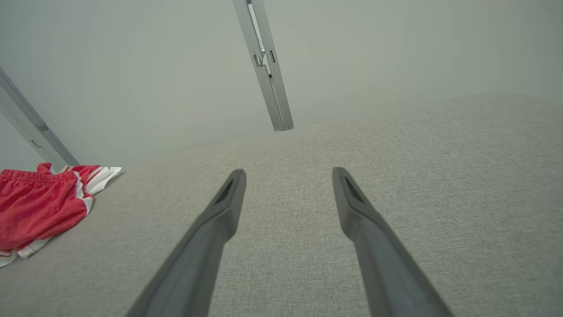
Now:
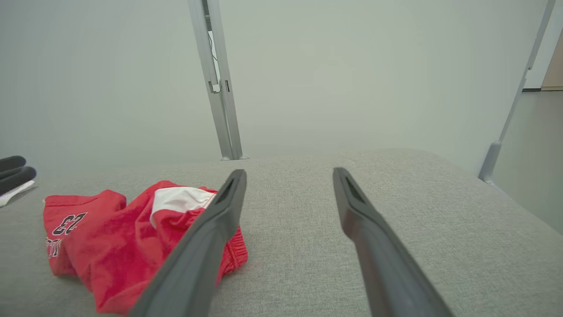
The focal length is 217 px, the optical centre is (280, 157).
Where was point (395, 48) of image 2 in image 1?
out of view
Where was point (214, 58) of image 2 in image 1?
[257, 30]
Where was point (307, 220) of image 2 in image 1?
[384, 176]
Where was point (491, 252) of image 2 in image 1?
out of view
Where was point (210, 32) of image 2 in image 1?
[250, 5]
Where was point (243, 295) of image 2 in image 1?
[331, 247]
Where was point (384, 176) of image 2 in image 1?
[466, 124]
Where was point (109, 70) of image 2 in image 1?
[163, 61]
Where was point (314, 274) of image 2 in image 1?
[403, 227]
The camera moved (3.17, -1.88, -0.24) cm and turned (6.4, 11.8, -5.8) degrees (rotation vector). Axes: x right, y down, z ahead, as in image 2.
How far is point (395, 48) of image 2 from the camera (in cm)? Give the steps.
Match in image 1: out of view, so can't triangulate
Depth ≈ 64.6 cm
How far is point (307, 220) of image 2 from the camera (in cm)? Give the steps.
Match in image 1: (384, 176)
Lens distortion: small
Without the rotation = (384, 176) rotated by (-6.4, -11.8, 5.8) degrees = (331, 206)
Parallax in x = 331 − 307 = 24 px
Pixels from centre = 331 − 280 = 51 px
Depth = (focal length × move right − pixels from centre × move ahead) / parallax = (217 × 3.17 − 51 × (-0.24)) / 24 = (687.89 − (-12.24)) / 24 = 700.13 / 24 = 29.2 cm
